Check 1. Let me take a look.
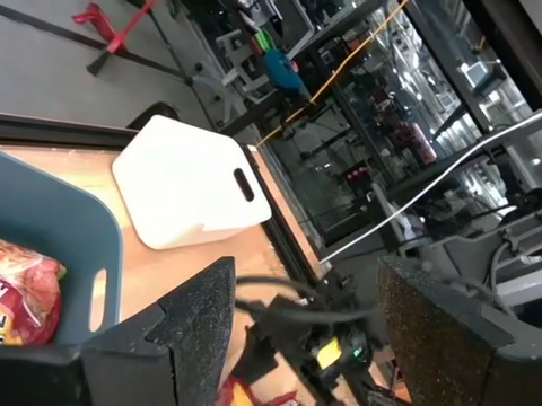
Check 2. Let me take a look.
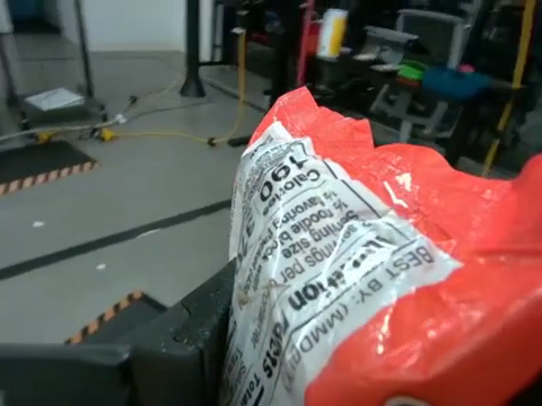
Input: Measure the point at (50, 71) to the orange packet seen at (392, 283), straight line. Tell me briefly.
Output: Straight line: 394 cm.
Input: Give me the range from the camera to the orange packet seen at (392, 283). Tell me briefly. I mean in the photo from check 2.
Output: The depth is 6 cm.
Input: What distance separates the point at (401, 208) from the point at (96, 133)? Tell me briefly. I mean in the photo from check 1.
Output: roughly 98 cm
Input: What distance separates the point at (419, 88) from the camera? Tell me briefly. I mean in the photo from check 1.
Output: It's 319 cm away.
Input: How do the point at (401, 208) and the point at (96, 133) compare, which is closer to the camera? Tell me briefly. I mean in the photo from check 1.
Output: Going with the point at (96, 133).
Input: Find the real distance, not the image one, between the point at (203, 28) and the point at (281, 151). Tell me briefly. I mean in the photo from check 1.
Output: That's roughly 133 cm.
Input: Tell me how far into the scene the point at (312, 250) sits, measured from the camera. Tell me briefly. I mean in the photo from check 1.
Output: Somewhere near 80 cm.
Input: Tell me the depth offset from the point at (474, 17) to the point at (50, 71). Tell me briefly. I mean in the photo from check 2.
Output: About 69 cm further away.
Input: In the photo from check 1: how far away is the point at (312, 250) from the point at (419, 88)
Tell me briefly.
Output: 289 cm
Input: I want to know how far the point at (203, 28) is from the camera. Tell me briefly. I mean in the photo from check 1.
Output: 334 cm from the camera.
